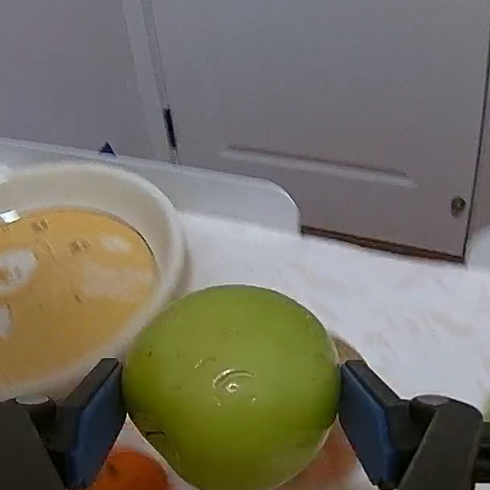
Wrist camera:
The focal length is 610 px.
- true width of the green apple: 4.5 centimeters.
- the green apple/the white table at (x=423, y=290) closer to camera: The green apple.
